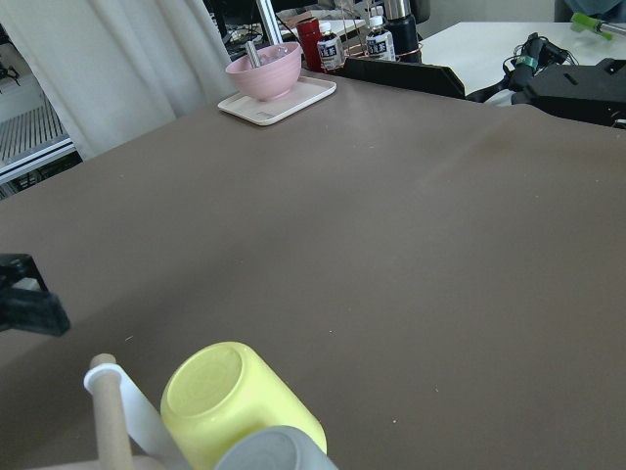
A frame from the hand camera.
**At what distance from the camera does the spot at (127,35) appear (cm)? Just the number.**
164

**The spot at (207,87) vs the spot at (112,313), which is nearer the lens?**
spot at (112,313)

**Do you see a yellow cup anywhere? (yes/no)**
yes

